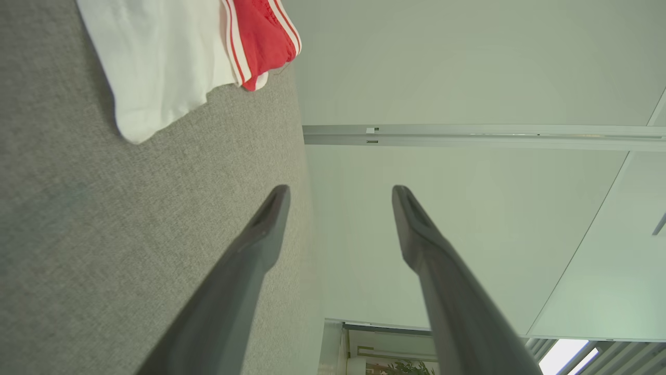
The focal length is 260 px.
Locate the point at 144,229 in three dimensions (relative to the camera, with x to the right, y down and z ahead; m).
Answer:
(-0.104, 0.028, 0.137)

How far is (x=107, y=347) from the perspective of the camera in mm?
121

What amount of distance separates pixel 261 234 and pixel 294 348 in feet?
1.334

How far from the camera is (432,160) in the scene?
761 millimetres

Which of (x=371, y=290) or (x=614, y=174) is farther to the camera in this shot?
(x=371, y=290)

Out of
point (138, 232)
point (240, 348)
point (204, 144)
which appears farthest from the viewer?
point (204, 144)

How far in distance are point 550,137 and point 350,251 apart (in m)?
0.738

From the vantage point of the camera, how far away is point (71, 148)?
0.102 m

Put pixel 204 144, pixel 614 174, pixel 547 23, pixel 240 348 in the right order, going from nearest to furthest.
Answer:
pixel 240 348 → pixel 204 144 → pixel 547 23 → pixel 614 174

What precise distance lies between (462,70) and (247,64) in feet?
1.978

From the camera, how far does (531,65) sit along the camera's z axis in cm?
59.4

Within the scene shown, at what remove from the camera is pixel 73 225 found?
4.14 inches

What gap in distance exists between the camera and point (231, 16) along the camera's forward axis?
176 millimetres

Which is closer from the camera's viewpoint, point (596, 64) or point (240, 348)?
point (240, 348)

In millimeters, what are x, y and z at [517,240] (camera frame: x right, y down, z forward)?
(616, 203, 827)

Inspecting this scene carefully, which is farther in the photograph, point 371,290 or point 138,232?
point 371,290

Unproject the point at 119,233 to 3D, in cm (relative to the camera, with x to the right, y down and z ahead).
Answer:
(-10.8, 2.7, 12.5)

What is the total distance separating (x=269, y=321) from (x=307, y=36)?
636mm

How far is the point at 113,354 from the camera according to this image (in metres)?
0.125

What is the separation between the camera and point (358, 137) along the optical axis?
0.767m

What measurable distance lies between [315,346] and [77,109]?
25.01 inches

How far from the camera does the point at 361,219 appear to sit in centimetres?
92.1

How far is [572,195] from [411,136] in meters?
0.514
